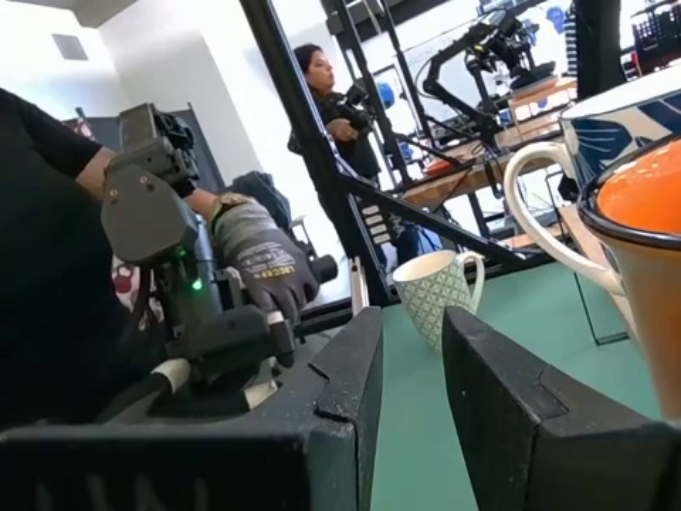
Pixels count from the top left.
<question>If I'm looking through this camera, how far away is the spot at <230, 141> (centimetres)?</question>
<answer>295.5 cm.</answer>
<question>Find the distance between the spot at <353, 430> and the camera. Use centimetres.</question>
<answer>6.1 cm.</answer>
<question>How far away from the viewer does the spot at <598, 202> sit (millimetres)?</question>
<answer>107 mm.</answer>
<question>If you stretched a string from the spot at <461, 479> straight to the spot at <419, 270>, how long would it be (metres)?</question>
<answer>0.249 m.</answer>
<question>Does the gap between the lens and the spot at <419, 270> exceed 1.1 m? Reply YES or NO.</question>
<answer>NO.</answer>
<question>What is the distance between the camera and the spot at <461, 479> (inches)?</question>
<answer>14.1 in.</answer>
